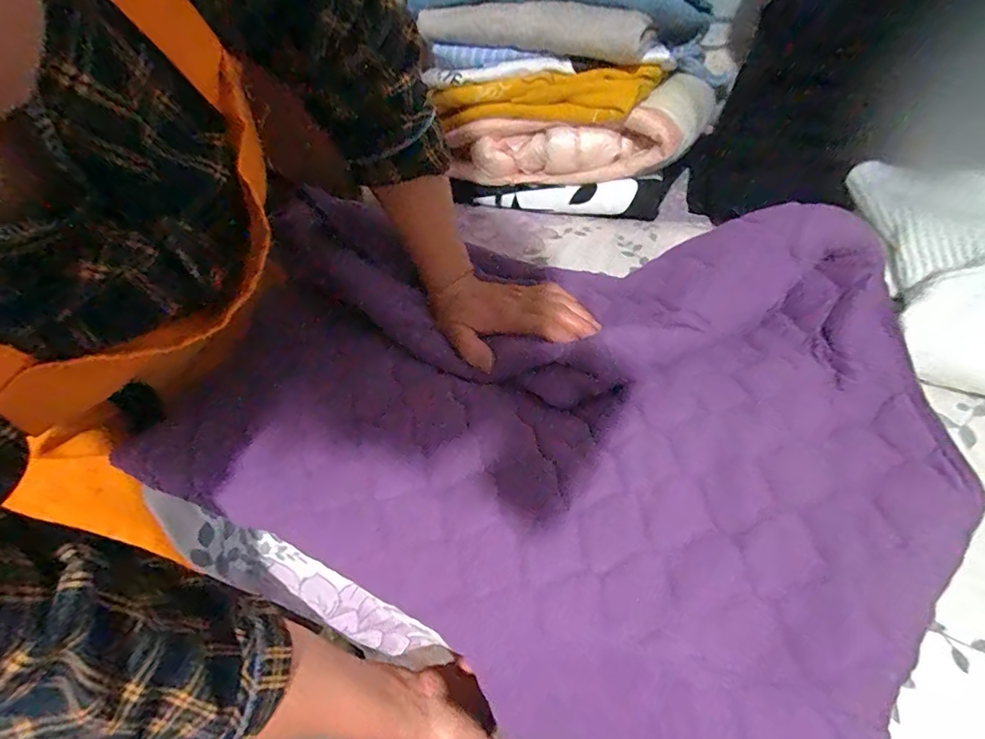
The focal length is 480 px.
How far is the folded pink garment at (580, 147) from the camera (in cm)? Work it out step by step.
Opposite edges: (449, 174), (715, 111)
True size: about 35.4 cm
Size in the image = sqrt((715 - 449)^2 + (174 - 111)^2) = 273 px
Depth = focal length * true size / size in the image = 480 * 35.4 / 273 = 62.2 cm
